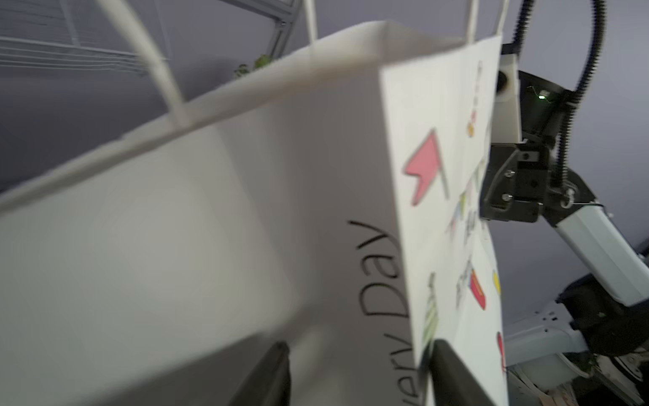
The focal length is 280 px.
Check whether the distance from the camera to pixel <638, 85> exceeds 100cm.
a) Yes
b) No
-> b
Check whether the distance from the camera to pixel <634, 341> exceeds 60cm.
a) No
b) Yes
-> a
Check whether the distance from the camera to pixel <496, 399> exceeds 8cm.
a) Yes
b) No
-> a
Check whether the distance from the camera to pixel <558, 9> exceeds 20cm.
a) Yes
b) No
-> a
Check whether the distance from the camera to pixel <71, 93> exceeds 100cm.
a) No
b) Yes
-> a
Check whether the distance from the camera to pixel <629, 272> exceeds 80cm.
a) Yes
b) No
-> b
